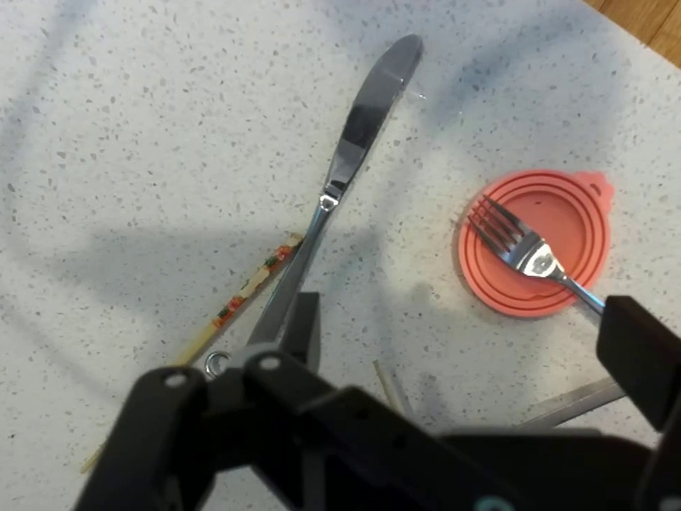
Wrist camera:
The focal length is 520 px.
the long silver knife at [364, 124] z distance from camera (metres): 0.300
how much farther pixel [277, 163] is than pixel [530, 470] (metres): 0.225
camera range to pixel [20, 468] (metres): 0.367
pixel [235, 97] distance from viewpoint (metres): 0.301
distance from camera to pixel [641, 147] (metres): 0.303
